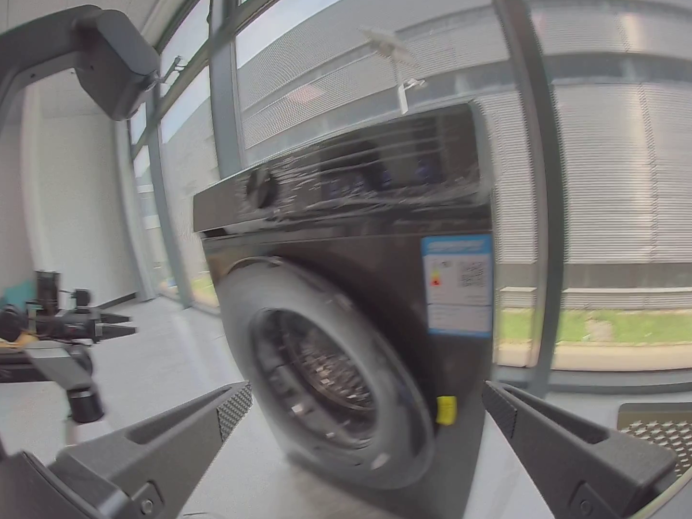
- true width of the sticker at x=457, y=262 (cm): 6.8
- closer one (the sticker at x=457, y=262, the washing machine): sticker
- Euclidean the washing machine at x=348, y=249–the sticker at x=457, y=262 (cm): 12.5
